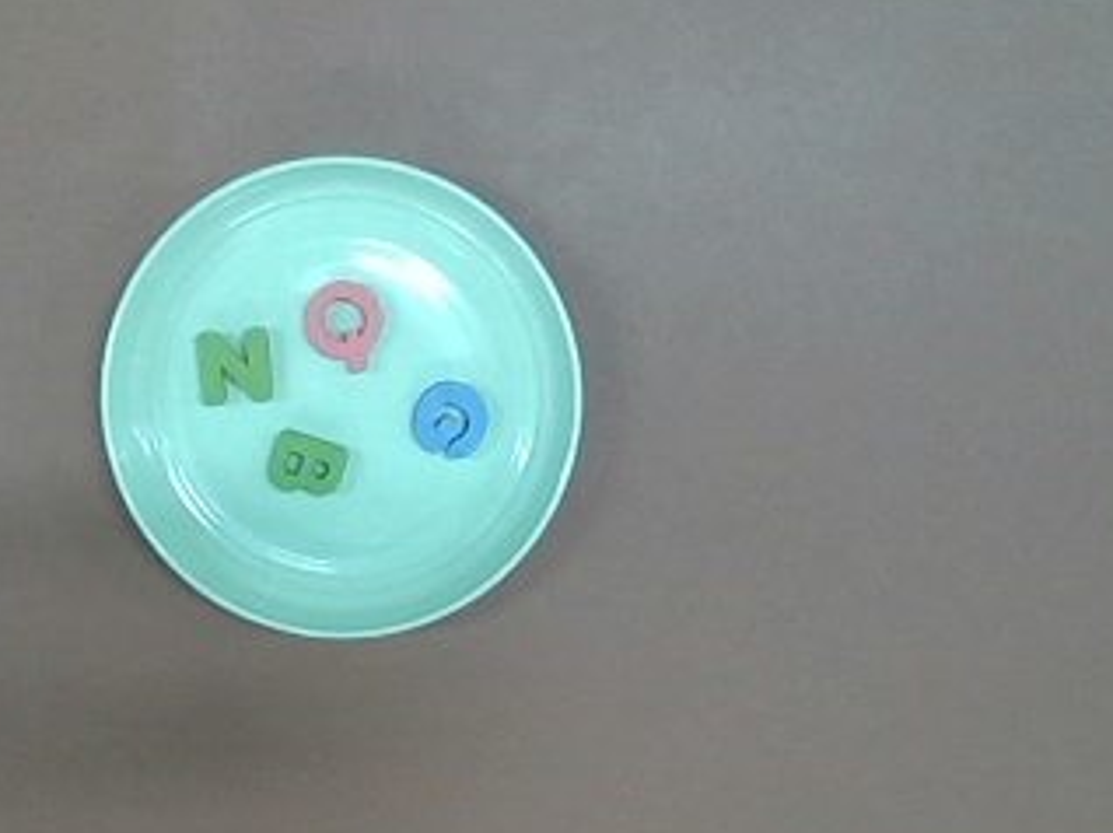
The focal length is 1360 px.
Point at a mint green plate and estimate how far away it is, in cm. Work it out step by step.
Pixel: (344, 365)
Opposite edges: (103, 397), (579, 397)
Size in pixels = 579 - 103 = 476 px
True size ≈ 19.7 cm
Depth = focal length × true size / size in pixels = 1360 × 19.7 / 476 = 56.3 cm
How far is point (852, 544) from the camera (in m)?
0.586
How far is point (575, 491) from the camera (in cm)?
58.6
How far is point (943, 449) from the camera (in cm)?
57.7
